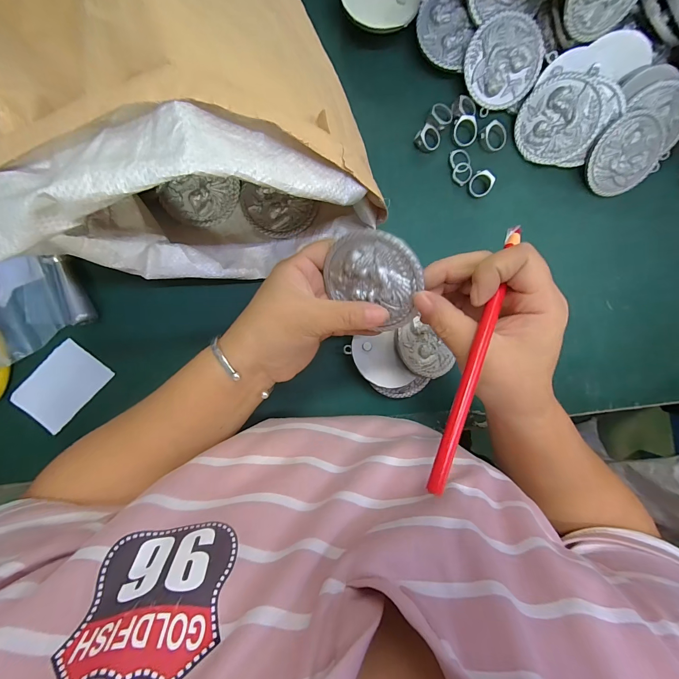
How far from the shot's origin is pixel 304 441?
0.232 m

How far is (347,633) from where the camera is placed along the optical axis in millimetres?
128

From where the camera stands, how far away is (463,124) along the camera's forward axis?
324 millimetres

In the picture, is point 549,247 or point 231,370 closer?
point 231,370

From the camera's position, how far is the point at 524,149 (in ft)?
1.097

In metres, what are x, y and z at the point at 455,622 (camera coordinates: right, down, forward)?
(0.050, 0.121, 0.137)

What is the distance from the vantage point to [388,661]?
4.93 inches

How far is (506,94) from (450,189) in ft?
0.348

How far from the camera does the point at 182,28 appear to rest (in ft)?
0.565

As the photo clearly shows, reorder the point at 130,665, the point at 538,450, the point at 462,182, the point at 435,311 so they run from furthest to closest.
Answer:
the point at 462,182
the point at 538,450
the point at 435,311
the point at 130,665

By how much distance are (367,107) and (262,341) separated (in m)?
0.278

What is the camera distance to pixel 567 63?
30.3cm

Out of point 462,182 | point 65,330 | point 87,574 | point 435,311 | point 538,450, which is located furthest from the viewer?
point 462,182

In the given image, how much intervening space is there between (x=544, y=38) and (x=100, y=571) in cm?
51.8

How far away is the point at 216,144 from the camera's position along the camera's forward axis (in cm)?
16.2

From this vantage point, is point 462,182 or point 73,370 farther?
point 462,182

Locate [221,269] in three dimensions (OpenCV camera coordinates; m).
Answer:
(-0.102, -0.060, 0.276)

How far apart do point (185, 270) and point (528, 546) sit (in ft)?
0.986

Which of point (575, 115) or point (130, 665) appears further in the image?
point (575, 115)

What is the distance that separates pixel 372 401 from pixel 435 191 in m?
0.226

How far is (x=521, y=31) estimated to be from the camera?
299mm

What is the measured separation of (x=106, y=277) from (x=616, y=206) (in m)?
0.535

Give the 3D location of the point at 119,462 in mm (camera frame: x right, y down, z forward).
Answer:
(-147, 82, 213)
